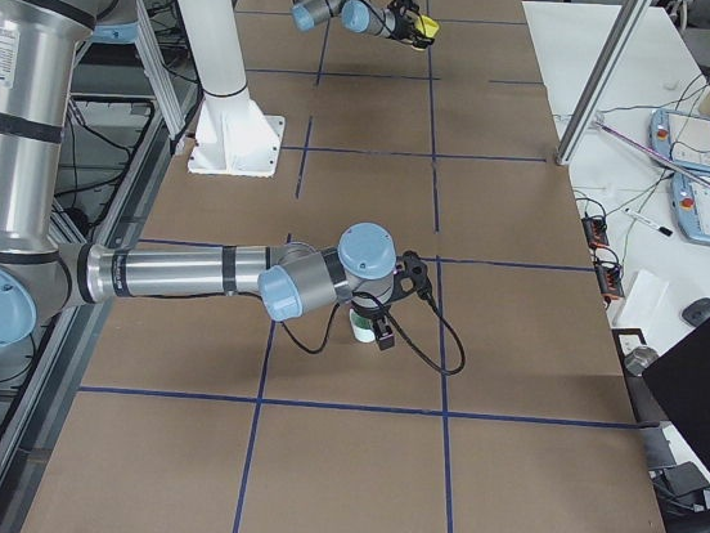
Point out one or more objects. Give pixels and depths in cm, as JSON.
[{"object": "black laptop", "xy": [709, 388], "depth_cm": 83.0}, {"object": "black computer mouse", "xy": [700, 309], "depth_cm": 123.7}]
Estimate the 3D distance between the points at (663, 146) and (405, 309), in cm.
114.4
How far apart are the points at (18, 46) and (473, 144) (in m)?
1.24
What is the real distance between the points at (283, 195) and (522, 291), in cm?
70.3
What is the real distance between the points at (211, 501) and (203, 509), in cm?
1.8
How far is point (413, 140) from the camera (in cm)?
150.8
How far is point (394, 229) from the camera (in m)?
1.30
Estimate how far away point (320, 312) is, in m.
1.15
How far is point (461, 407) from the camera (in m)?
1.01
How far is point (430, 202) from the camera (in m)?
1.35
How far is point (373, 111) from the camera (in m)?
1.59
